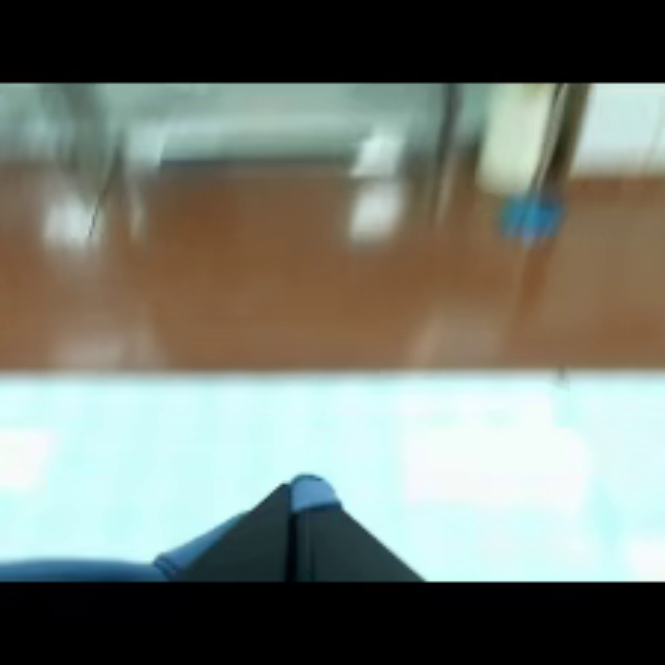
What's the camera's distance to the surface at (322, 532)? I need it in cm. Number only. -> 15.7
The surface at (233, 550) and the surface at (357, 538): distance? I need it in cm. Number only. -> 2.9
Depth reading at the surface at (233, 550)? I need it in cm. Number only. -> 14.5
Tell me how far into the scene the surface at (357, 538) sits, measured from the camera. I need it in cm. Number only. -> 15.5
